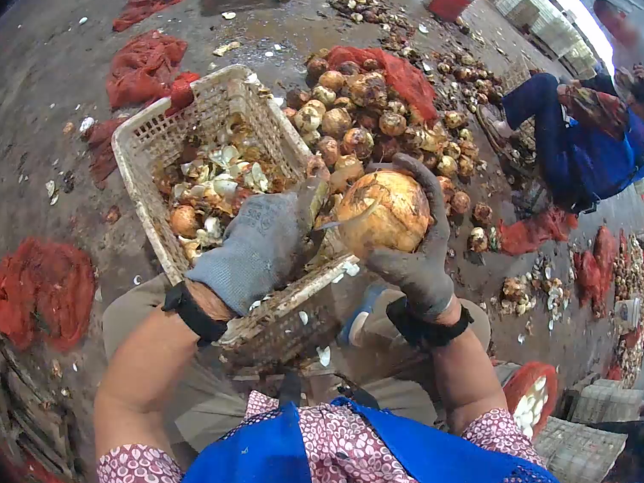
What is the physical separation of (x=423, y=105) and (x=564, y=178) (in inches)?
41.02

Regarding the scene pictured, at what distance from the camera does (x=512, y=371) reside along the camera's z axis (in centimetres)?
54.5

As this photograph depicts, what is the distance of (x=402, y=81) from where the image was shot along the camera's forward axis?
0.739 m

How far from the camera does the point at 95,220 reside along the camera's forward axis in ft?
1.956

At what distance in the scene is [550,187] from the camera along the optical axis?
98.7 centimetres

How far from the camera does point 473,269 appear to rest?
862 millimetres

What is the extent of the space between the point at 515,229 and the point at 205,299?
3.897 feet

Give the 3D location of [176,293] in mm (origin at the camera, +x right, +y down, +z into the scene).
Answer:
(-133, 48, 209)

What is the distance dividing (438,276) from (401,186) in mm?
99

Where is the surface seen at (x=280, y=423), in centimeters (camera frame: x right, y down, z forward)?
(-4.6, 19.3, 22.7)

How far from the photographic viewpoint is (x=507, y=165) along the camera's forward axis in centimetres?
97.1

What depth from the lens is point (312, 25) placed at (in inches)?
34.64

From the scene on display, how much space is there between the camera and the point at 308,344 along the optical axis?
2.313 feet

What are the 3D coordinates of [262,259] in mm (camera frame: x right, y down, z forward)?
(-52, 15, 225)

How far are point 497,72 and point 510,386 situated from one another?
62.48 inches

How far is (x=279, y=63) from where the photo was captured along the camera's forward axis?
2.669 feet

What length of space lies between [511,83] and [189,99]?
147.6 centimetres

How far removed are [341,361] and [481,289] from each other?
0.591 m
